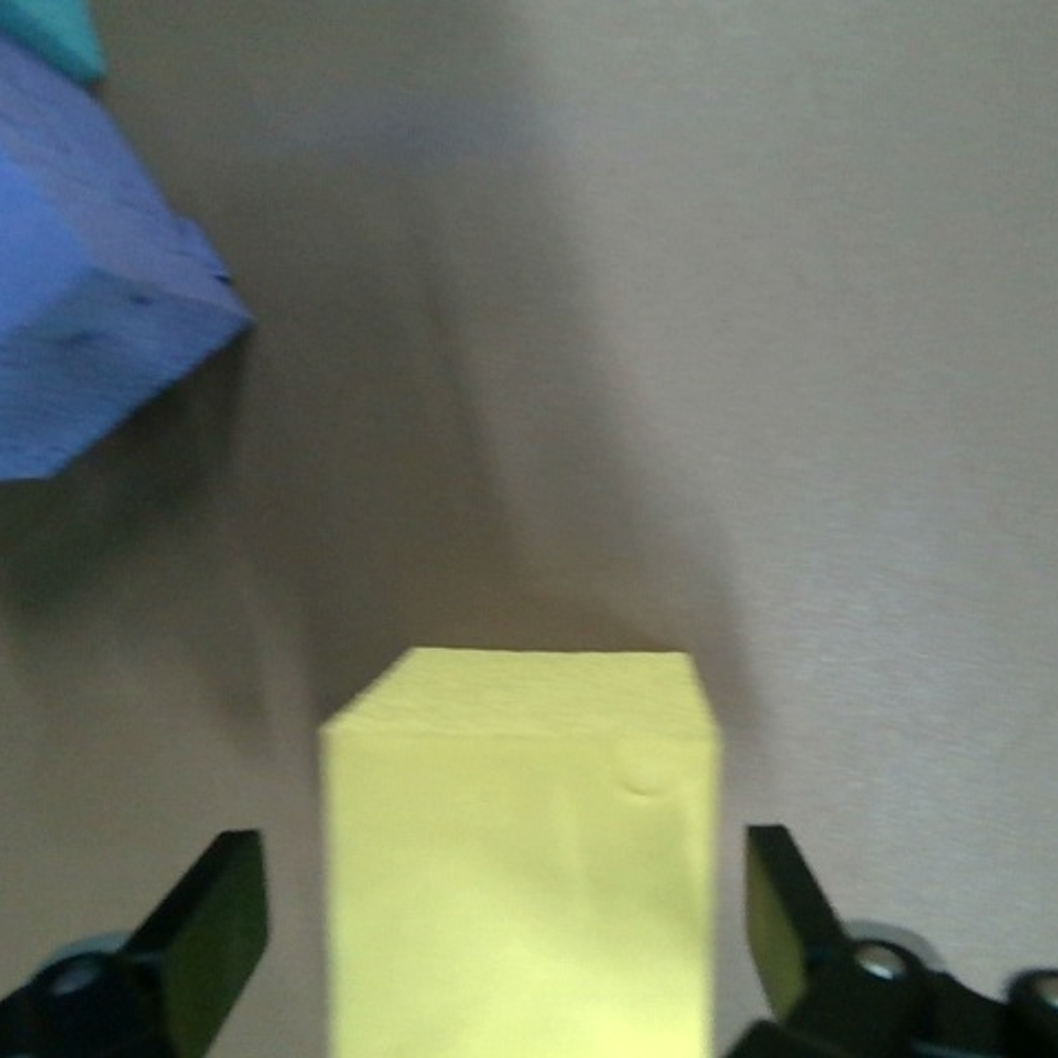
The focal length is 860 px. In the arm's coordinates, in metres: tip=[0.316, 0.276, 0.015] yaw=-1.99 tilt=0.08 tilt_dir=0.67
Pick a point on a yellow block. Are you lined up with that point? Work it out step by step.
Yellow block: at (521, 805)
Going straight down, the gripper lands at: (506, 842)
Error right in the picture ≈ 0.007 m
Error up in the picture ≈ 0.025 m
Picture right, in the arm's axes = (cos(yaw), sin(yaw)) = (cos(-1.99), sin(-1.99)) = (-0.407, -0.913)
Picture up, in the arm's axes = (-sin(yaw), cos(yaw)) = (0.913, -0.407)
Move = error right * picture right + error up * picture up = 0.007 * (-0.407, -0.913) + 0.025 * (0.913, -0.407) = (0.020, -0.017) m
Goal = tip + move = (0.316, 0.276) + (0.020, -0.017) = (0.336, 0.259) m
Length of the move = sqrt(0.020^2 + (-0.017)^2) = 0.026 m
Lined up (within 0.02 m)? 0.026 >= 0.02, so no
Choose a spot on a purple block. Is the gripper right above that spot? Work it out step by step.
Purple block: at (36, 292)
Going straight down, the gripper lands at: (506, 842)
Error right in the picture ≈ -0.064 m
Error up in the picture ≈ 0.100 m
Picture right, in the arm's axes = (cos(yaw), sin(yaw)) = (cos(-1.99), sin(-1.99)) = (-0.407, -0.913)
Picture up, in the arm's axes = (-sin(yaw), cos(yaw)) = (0.913, -0.407)
Move = error right * picture right + error up * picture up = -0.064 * (-0.407, -0.913) + 0.100 * (0.913, -0.407) = (0.117, 0.018) m
Goal = tip + move = (0.316, 0.276) + (0.117, 0.018) = (0.433, 0.294) m
Length of the move = sqrt(0.117^2 + 0.018^2) = 0.118 m
Lined up (within 0.02 m)? 0.118 >= 0.02, so no
